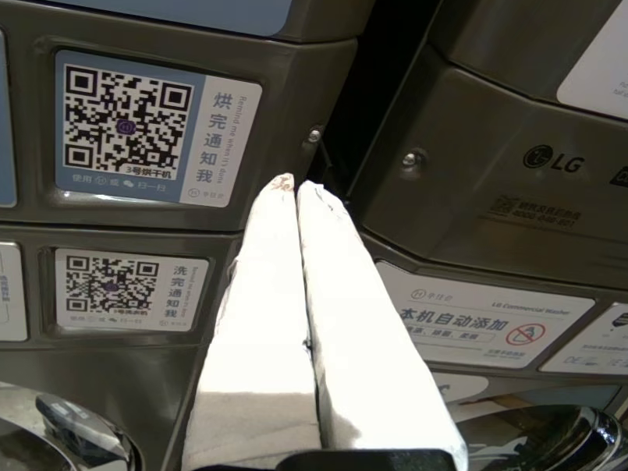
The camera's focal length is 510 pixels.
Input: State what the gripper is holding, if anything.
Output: The gripper doesn't appear to be holding anything; its two pale fingers are closed together.
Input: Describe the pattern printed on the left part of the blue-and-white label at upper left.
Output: It is a square black-and-white QR code with a small purple emblem in its center.
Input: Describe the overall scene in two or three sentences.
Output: The camera looks at the dark grey fronts of laundry machines standing side by side, with labels and Chinese text on their panels. Parts of round, glossy doors show along the bottom. Two pale, wrapped gripper fingers reach up through the middle of the view.
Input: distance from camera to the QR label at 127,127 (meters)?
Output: 0.255 m or so.
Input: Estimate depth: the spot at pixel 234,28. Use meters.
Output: Depth: 0.231 m.
